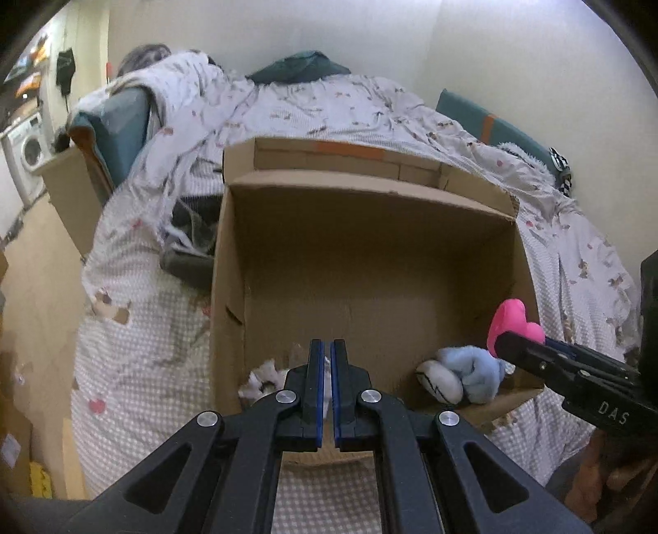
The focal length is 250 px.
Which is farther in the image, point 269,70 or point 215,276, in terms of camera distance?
point 269,70

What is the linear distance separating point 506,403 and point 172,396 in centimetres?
30.5

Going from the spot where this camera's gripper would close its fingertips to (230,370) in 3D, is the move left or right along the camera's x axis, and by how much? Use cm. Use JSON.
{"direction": "left", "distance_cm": 6.8}

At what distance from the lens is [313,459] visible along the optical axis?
4.93 inches

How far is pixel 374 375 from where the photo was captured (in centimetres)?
23.6

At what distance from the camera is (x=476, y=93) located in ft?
3.205

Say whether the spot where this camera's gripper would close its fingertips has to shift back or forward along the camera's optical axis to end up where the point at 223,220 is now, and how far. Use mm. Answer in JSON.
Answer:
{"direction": "forward", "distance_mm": 23}

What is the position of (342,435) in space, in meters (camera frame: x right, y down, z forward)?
(0.005, 0.045, 0.063)

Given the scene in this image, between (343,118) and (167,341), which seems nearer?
(167,341)

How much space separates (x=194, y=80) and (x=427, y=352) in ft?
3.518

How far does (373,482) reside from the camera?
0.170m

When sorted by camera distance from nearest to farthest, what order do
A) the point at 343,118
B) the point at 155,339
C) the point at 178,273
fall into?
the point at 155,339 < the point at 178,273 < the point at 343,118

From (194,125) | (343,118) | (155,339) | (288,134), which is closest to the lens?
(155,339)

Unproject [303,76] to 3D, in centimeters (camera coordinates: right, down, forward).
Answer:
(-12.0, -108.4, 103.0)

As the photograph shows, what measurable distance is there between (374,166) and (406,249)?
0.146m

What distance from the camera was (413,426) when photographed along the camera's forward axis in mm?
63

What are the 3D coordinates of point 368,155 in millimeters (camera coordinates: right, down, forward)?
(61, -178, 332)

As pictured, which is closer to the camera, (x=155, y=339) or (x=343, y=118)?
(x=155, y=339)

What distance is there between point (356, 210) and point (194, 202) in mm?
249

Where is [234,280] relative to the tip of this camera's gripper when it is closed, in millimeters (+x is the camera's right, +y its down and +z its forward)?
(-74, -34, 66)

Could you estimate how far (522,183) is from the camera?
63.8cm

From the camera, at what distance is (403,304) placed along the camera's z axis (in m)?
0.269

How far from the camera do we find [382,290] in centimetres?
27.0

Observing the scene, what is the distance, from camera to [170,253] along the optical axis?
24.8 cm

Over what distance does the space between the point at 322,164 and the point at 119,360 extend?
1.173 ft

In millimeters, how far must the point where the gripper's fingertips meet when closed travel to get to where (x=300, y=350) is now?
108

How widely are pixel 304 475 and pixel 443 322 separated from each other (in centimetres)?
22.0
